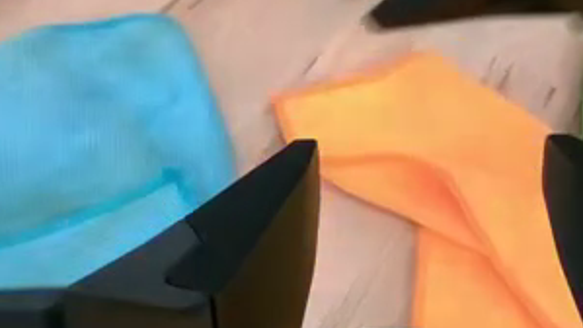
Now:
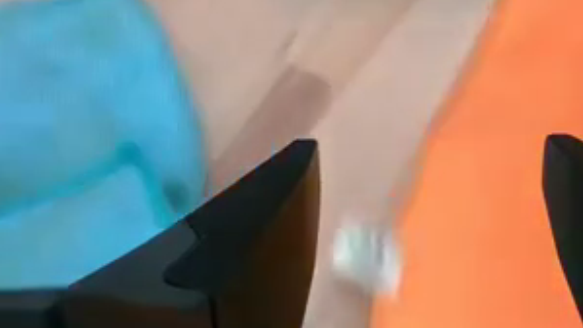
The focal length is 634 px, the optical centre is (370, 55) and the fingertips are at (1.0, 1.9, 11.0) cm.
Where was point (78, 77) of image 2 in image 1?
[120, 99]
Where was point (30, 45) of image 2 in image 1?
[76, 69]
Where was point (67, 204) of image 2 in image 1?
[113, 220]
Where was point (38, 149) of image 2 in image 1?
[87, 168]
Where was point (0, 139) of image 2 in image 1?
[55, 159]
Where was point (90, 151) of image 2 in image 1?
[133, 170]
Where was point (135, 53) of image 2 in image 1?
[171, 76]
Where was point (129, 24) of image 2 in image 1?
[165, 48]
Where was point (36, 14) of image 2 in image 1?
[81, 38]
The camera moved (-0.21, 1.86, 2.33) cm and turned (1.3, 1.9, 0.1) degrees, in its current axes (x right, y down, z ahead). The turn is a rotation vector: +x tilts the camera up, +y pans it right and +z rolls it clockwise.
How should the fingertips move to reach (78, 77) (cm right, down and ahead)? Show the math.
In image 1: (120, 99)
Lens distortion: small
With the camera's turn undone = (120, 99) rotated by (-1.3, -1.9, -0.1) degrees = (95, 115)
Disparity in y = 115 - 77 = 38 px
Pixels from centre = 115 - 55 = 60 px
Depth = (focal length · move down - pixels from centre · move ahead) / disparity = (634 · 1.86 - 60 · 2.33) / 38 = (1179.24 - 139.8) / 38 = 1039.44 / 38 = 27.4 cm
Right of the camera = (x - centre x) · depth / focal length = (78 - 370) · 27.4 / 634 = -12.6 cm
Down from the camera = (y - centre y) · depth / focal length = (77 - 55) · 27.4 / 634 = 1.0 cm
Offset = (right, down, depth) - fingertips = (-12.6, 1.0, 27.4) - (1.0, 1.9, 11.0) = (-13.6, -0.9, 16.4) cm
Between the fingers? no
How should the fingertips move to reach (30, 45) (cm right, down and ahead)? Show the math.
In image 1: (76, 69)
Lens distortion: small
With the camera's turn undone = (76, 69) rotated by (-1.3, -1.9, -0.1) degrees = (50, 84)
Disparity in y = 84 - 45 = 39 px
Pixels from centre = 84 - 55 = 29 px
Depth = (focal length · move down - pixels from centre · move ahead) / disparity = (634 · 1.86 - 29 · 2.33) / 39 = (1179.24 - 67.57) / 39 = 1111.67 / 39 = 28.5 cm
Right of the camera = (x - centre x) · depth / focal length = (30 - 370) · 28.5 / 634 = -15.3 cm
Down from the camera = (y - centre y) · depth / focal length = (45 - 55) · 28.5 / 634 = -0.4 cm
Offset = (right, down, depth) - fingertips = (-15.3, -0.4, 28.5) - (1.0, 1.9, 11.0) = (-16.3, -2.3, 17.5) cm
Between the fingers? no
